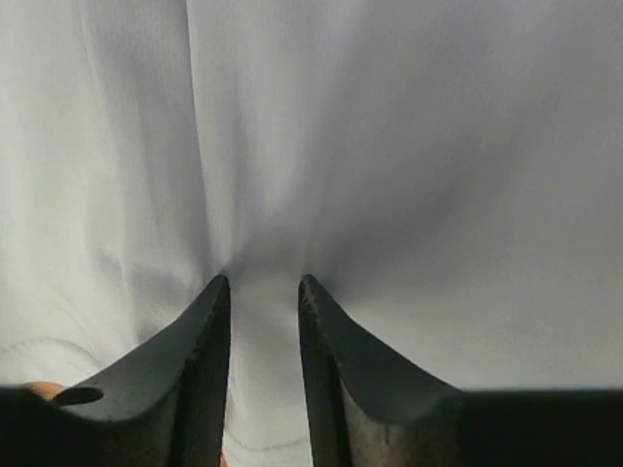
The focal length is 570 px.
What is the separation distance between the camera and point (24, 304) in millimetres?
168

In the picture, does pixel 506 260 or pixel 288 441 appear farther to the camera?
pixel 288 441

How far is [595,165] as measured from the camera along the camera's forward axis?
12.0 centimetres

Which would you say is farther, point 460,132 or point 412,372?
point 460,132

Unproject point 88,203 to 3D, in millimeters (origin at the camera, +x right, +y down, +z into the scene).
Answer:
(-58, -8, 144)

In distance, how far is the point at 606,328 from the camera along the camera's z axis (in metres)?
0.14

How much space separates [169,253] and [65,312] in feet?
0.16

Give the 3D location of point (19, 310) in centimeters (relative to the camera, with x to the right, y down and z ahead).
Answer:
(-9.0, 2.4, 16.9)

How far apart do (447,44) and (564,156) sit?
1.35 inches

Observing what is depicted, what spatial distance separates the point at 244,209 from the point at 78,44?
53 mm

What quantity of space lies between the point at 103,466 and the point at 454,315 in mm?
114

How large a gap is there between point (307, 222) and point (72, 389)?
0.07 m

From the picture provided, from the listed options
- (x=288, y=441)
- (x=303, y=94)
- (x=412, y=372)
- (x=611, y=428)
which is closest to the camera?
(x=611, y=428)

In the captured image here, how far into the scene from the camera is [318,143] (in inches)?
4.88

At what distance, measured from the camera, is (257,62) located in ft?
0.38

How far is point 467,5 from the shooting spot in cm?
10.5

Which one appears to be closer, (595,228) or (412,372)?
(412,372)

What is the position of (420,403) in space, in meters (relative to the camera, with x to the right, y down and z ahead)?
(0.014, 0.021, 0.074)

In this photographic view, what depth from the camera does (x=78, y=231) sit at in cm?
15.0

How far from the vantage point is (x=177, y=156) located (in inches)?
5.14

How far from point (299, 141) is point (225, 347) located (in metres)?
0.05

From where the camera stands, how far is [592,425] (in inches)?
1.31

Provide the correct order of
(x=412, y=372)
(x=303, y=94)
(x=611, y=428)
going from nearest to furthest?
(x=611, y=428), (x=412, y=372), (x=303, y=94)
